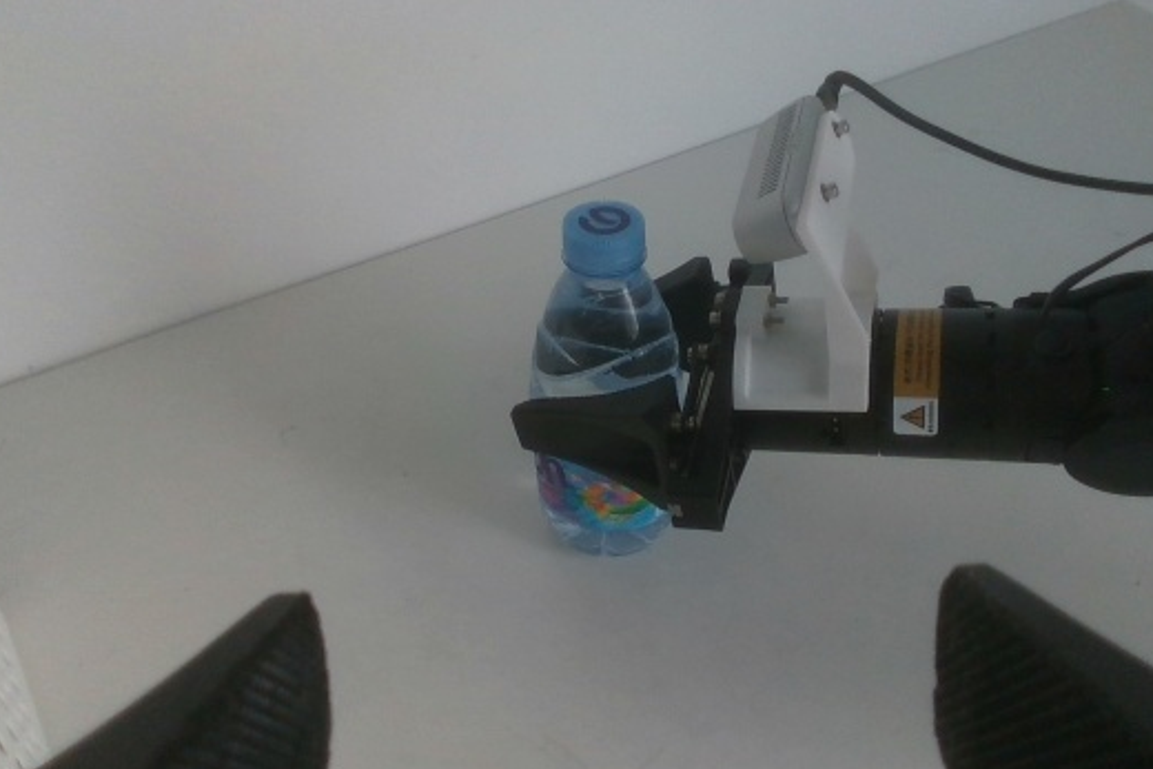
**In the image, to move the blue cap at (601, 227) to the bottle, is the direction down or up?**
Down.

**Is the blue cap at (601, 227) too wide to be grasped by fingers that can open only to 42 mm? (yes/no)**
No.

